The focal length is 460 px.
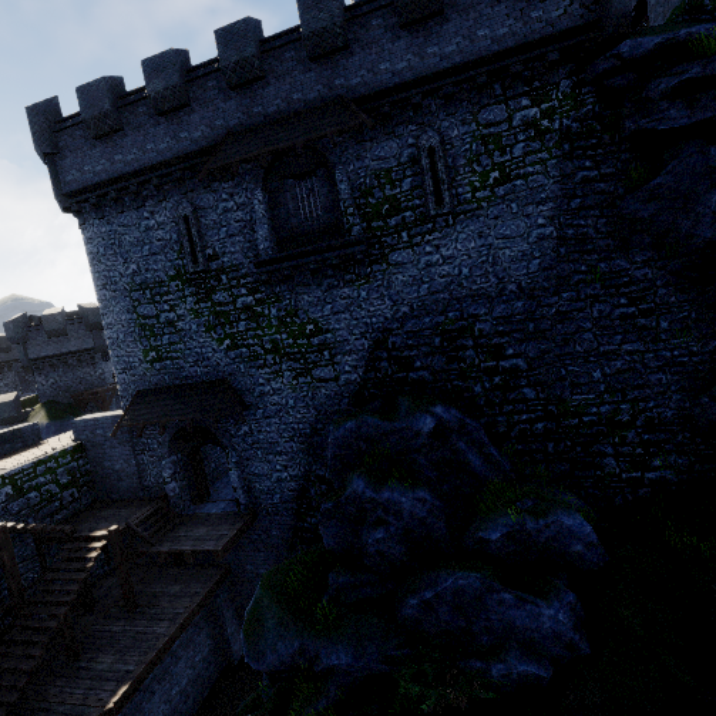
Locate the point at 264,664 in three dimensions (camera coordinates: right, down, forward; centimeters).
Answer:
(-276, 885, 1305)

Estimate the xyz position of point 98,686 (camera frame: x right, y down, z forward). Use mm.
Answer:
(-7736, 9772, 13046)

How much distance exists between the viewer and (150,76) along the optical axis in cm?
1570

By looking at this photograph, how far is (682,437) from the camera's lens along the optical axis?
13.9 metres

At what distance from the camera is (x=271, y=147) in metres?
14.9

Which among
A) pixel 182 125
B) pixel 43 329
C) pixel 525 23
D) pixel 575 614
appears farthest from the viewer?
pixel 43 329

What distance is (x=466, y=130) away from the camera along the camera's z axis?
1478 centimetres

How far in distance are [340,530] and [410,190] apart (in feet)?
36.9

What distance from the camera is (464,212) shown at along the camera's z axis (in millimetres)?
15148

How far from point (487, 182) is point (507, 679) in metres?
13.7

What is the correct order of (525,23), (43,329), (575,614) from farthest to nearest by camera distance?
(43,329)
(525,23)
(575,614)

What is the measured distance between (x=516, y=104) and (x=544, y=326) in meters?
6.90

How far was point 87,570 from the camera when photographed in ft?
49.7

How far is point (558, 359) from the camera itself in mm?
14804

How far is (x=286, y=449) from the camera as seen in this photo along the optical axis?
17.7 metres

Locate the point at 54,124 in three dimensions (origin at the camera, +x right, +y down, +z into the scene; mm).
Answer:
(-12187, -9378, 17393)

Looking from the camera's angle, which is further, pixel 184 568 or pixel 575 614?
pixel 184 568

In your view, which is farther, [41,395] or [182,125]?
[41,395]

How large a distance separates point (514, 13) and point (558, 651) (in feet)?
56.1

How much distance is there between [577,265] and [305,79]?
1072 centimetres

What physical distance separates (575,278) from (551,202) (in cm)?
246

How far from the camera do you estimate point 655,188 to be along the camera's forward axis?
13.4 m

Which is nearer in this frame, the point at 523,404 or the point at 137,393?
the point at 523,404
